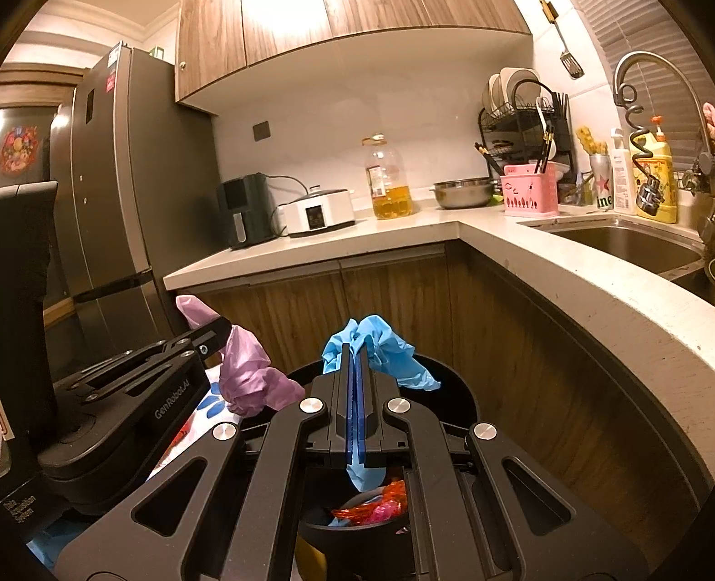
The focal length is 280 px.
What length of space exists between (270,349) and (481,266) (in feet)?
2.256

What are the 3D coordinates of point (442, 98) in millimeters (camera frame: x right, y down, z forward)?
(401, -895, 1023)

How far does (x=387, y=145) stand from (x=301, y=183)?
0.456 metres

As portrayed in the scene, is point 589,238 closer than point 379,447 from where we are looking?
No

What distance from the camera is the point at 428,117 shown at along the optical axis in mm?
1067

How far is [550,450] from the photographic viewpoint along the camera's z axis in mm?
283

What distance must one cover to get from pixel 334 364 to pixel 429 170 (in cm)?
121.4

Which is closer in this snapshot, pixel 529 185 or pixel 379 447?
pixel 379 447

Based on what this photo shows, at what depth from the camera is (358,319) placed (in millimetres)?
809

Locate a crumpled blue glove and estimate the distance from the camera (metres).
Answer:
[383,346], 0.148 metres

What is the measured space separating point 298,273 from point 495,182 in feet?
2.707

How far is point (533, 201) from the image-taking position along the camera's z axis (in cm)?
54.7

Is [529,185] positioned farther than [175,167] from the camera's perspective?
No

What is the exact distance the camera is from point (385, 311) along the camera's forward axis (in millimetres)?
794

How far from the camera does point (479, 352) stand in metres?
0.710

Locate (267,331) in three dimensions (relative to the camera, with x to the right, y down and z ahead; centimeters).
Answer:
(-28.7, 13.3, 85.2)

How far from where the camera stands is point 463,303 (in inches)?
29.60

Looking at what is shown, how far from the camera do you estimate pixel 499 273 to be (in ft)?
1.622

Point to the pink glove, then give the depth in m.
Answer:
(247, 371), 0.162 m

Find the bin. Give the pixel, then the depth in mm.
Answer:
[452,389], 256 mm
